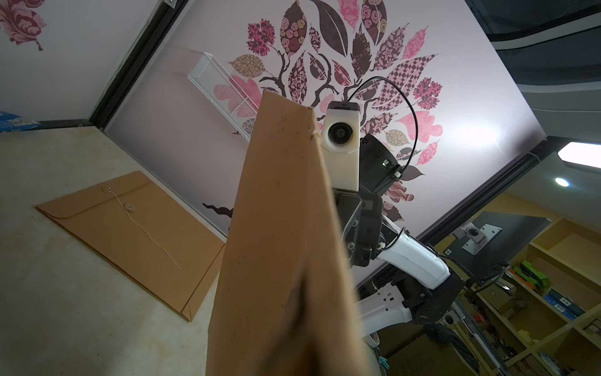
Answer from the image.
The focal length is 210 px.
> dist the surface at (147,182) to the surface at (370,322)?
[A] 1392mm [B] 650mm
[B] 650mm
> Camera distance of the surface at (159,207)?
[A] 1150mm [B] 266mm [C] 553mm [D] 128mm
[C] 553mm
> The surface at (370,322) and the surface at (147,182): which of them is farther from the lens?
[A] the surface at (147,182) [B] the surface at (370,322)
[A] the surface at (147,182)
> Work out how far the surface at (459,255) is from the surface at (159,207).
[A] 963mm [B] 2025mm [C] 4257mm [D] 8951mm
[A] 963mm
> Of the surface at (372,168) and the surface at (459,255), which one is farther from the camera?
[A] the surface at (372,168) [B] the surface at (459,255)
[B] the surface at (459,255)
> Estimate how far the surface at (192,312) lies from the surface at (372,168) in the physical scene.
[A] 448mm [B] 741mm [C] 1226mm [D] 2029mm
[A] 448mm
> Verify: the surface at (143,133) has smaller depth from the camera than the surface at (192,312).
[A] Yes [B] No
[B] No
